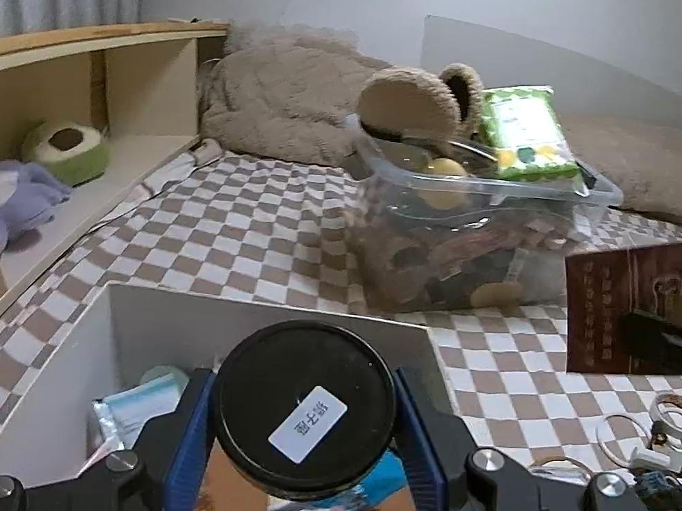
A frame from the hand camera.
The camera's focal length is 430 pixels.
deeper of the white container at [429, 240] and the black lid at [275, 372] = The white container
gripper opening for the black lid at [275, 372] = 5 cm
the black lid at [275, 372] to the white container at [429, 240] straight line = 43 cm
